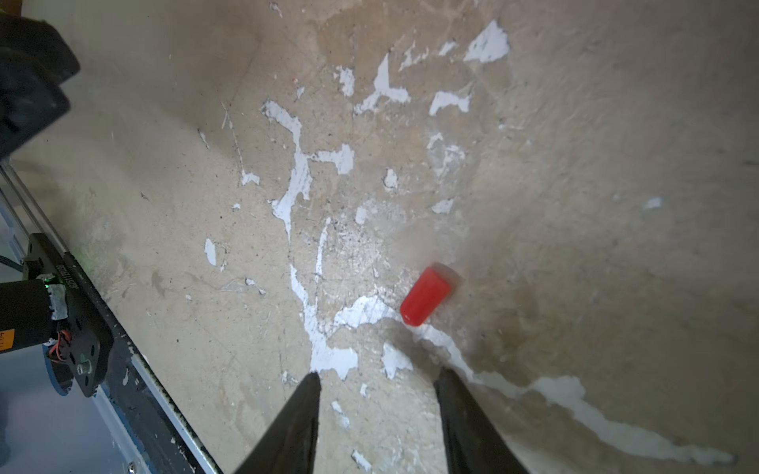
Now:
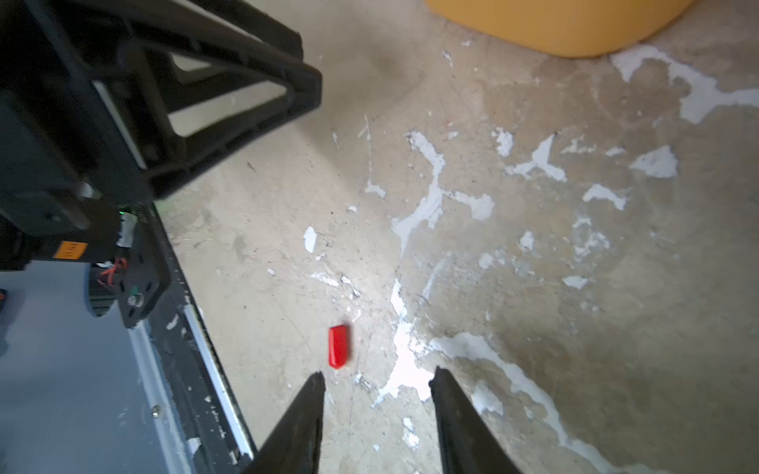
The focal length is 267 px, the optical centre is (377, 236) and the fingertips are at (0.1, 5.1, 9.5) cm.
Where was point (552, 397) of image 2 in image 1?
[451, 336]
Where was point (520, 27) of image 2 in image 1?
out of view
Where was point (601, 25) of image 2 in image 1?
out of view
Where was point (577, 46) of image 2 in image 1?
out of view
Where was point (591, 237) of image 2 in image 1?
[446, 153]
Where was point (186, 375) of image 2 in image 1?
[150, 424]
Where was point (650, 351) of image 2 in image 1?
[526, 254]
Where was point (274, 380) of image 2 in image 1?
[220, 403]
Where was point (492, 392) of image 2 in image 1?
[399, 349]
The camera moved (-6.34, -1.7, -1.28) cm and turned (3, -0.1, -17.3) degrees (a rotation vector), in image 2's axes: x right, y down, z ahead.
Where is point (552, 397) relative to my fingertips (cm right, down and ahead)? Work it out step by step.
Match in image 1: (451, 336)
Lens distortion: small
Without the rotation = (451, 336) rotated by (-3, 0.1, 17.3) degrees = (417, 370)
Parallax in x = 417 - 552 = -135 px
Pixels from centre = 417 - 377 = 40 px
Depth = (focal length * move right - pixels from centre * move ahead) / parallax = (267 * (-6.34) - 40 * (-1.28)) / (-135) = (-1692.78 - (-51.2)) / (-135) = -1641.58 / (-135) = 12.2 cm
Right of the camera ≈ 8.0 cm
Down from the camera ≈ 7.0 cm
From the fingertips = (right, down, depth) - fingertips = (8.0, 7.0, 12.2) - (0.1, 5.1, 9.5) = (7.9, 1.9, 2.7) cm
If I closed now, would that point be between the fingertips? no
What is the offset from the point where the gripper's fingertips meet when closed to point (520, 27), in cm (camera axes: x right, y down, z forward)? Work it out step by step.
Match in image 1: out of view, so can't triangulate
Estimated depth ≈ 12.8 cm
Right of the camera ≈ 6.8 cm
Down from the camera ≈ -9.4 cm
From the fingertips = (right, down, depth) - fingertips = (6.8, -9.4, 12.8) - (0.1, 5.1, 9.5) = (6.7, -14.5, 3.3) cm
If I closed now, would that point be between the fingertips? no
